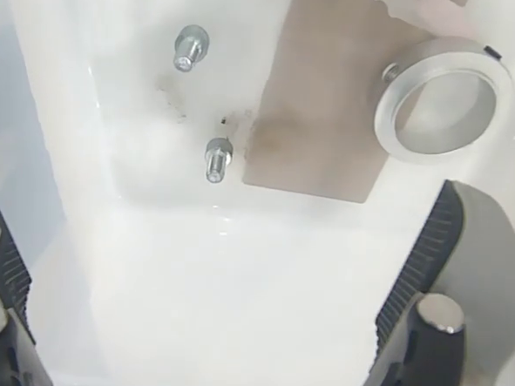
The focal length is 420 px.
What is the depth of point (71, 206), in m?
0.224
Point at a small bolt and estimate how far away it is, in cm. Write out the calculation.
Pixel: (217, 156)
Edge pixels: (219, 138), (219, 181)
Apparent size = 181 - 138 = 43 px
Actual size: about 2.0 cm
Distance from the camera = focal length * actual size / apparent size = 420 * 2.0 / 43 = 19.5 cm
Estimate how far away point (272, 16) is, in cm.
15.1
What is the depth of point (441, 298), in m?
0.080
